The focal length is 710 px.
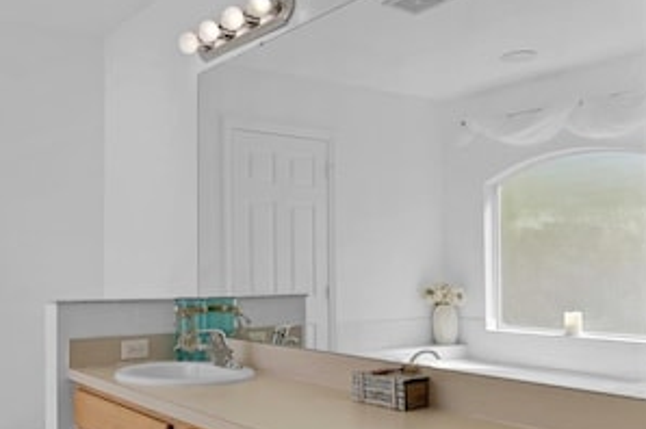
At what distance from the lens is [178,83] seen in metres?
3.16

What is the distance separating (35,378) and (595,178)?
278cm

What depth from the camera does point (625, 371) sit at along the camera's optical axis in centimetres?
155

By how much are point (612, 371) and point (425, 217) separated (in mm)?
628

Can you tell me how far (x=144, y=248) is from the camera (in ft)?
11.0

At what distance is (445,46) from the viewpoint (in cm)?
207

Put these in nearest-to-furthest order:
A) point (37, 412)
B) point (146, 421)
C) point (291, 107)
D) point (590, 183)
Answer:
point (590, 183) < point (146, 421) < point (291, 107) < point (37, 412)

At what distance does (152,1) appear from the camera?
3.38 meters

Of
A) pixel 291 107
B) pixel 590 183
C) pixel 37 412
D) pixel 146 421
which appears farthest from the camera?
pixel 37 412

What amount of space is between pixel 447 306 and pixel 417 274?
0.47 ft

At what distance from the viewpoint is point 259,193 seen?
260 cm

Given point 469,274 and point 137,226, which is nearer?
point 469,274

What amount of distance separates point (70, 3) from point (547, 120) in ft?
8.01

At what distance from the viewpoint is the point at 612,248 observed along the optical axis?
162 centimetres

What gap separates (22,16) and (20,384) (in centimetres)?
182

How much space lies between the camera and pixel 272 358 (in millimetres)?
2438

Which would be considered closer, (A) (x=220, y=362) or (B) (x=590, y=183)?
(B) (x=590, y=183)

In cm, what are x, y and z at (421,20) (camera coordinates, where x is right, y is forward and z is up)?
(26, 216, 55)

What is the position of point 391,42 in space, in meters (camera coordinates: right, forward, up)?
(0.19, 2.23, 0.50)

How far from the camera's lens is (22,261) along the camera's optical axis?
3365 millimetres

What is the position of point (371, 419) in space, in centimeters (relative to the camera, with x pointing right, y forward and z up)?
(11, 173, -50)

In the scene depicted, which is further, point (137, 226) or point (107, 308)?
point (137, 226)

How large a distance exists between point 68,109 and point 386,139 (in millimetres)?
2091
